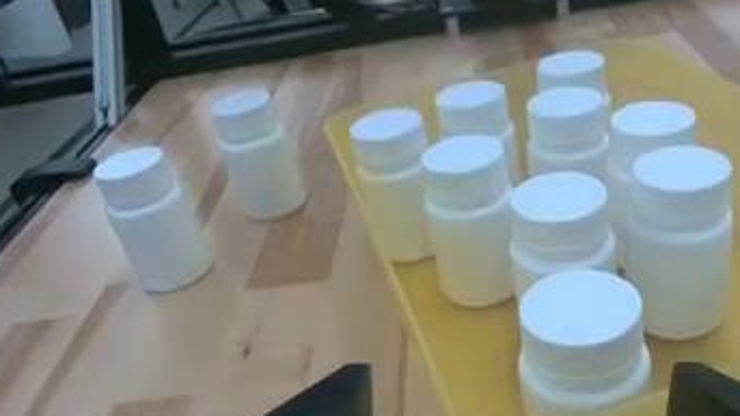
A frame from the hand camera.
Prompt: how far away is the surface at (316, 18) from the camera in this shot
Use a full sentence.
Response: As far as I can tell, the surface at (316, 18) is 0.763 metres from the camera.

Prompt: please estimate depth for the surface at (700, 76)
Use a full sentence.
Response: Measured from the camera, the surface at (700, 76) is 0.341 metres away.

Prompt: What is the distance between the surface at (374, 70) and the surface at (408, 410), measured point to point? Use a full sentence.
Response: The segment joining the surface at (374, 70) and the surface at (408, 410) has a length of 0.436 metres.

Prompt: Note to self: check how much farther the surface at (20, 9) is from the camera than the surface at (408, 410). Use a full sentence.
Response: Depth-wise, the surface at (20, 9) exceeds the surface at (408, 410) by 3.805 metres.

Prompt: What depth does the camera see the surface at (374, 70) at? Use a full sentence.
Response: The z-distance from the camera to the surface at (374, 70) is 0.660 metres.

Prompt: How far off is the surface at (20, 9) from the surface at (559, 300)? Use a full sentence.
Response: distance from the surface at (559, 300) to the surface at (20, 9) is roughly 4.454 metres

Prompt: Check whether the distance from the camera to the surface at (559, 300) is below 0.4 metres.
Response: Yes

